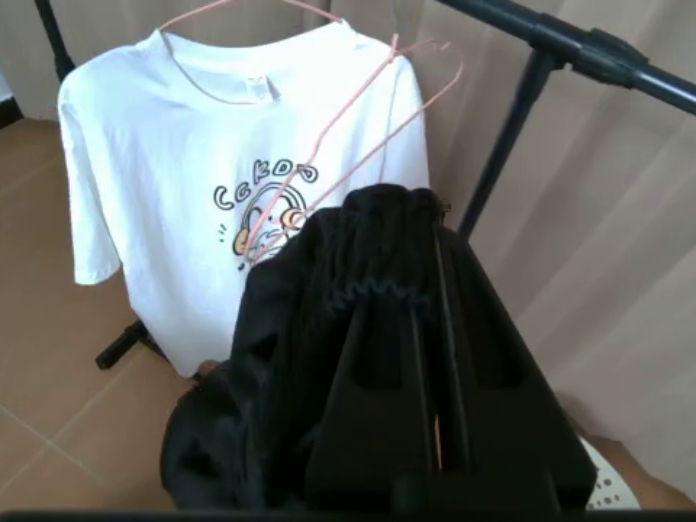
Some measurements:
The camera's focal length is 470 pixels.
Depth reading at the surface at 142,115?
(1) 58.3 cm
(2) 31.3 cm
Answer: (1) 58.3 cm
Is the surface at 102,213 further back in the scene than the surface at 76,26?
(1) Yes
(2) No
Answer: (2) No
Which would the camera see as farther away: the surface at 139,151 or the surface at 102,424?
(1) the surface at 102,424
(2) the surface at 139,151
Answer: (1) the surface at 102,424
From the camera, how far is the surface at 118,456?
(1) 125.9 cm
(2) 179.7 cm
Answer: (1) 125.9 cm
